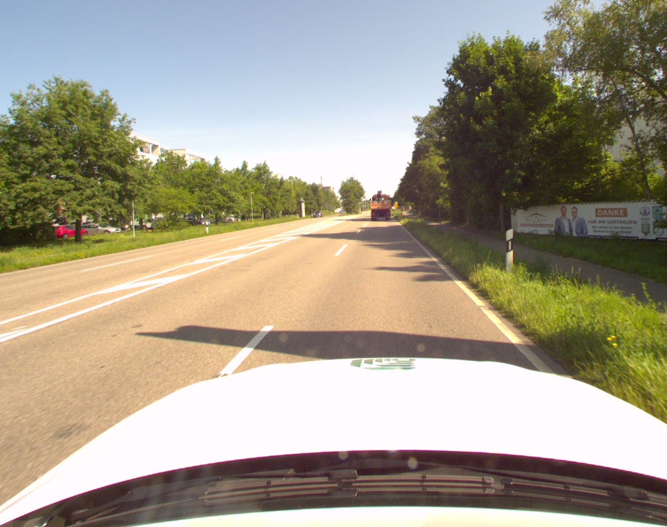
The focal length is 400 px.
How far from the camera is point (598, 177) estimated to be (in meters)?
16.3

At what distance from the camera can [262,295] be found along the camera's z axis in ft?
24.1

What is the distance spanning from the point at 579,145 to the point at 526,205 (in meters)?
3.61

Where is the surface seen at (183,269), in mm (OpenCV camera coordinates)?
(-3978, 89, 11499)

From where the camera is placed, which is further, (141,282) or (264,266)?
(264,266)

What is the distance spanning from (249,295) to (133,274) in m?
5.27

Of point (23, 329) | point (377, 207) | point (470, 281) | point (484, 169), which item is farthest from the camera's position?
point (377, 207)

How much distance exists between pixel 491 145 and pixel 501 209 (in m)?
5.12

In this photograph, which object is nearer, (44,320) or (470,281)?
(44,320)

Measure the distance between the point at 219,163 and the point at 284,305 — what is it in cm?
5827

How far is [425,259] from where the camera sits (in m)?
11.5

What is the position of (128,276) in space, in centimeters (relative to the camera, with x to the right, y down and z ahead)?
(-508, 24, 1091)

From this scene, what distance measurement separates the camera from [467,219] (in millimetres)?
28294

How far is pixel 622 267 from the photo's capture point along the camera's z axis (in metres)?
8.99

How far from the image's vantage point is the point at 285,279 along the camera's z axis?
8.95 m

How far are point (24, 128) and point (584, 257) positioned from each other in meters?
33.3

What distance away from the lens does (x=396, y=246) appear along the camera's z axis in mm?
15680

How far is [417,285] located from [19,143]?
103 ft

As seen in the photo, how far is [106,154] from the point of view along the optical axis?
101 ft

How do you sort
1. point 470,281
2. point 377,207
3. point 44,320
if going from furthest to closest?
point 377,207, point 470,281, point 44,320

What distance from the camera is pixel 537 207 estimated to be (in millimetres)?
18347

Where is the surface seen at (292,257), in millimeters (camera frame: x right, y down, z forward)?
(-1257, -250, 13232)

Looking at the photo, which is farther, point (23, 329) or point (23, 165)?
point (23, 165)
